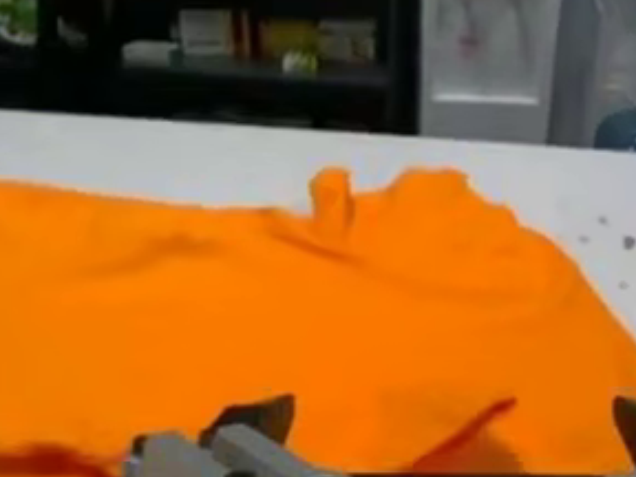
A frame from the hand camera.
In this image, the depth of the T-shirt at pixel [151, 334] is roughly 396 millimeters.
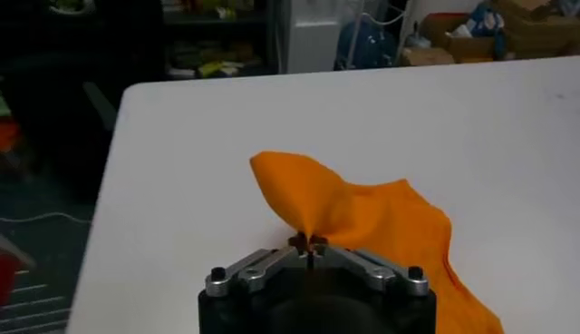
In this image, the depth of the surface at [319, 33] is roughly 1620 millimeters.
